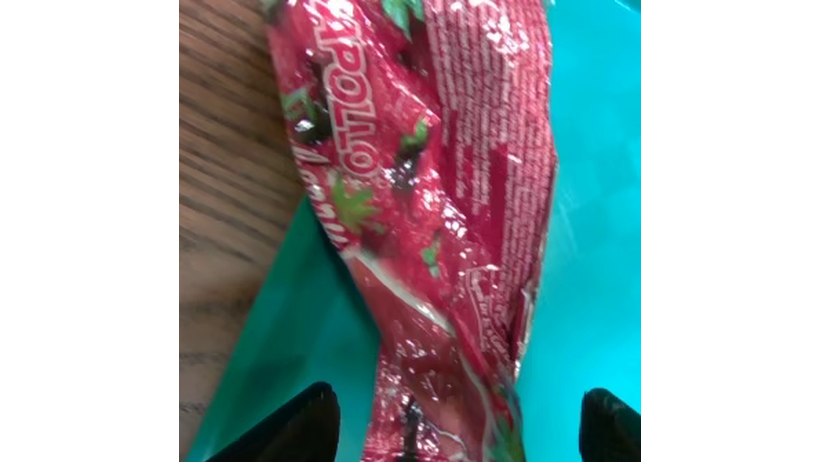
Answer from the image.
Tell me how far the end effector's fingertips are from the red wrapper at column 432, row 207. ~43 mm.
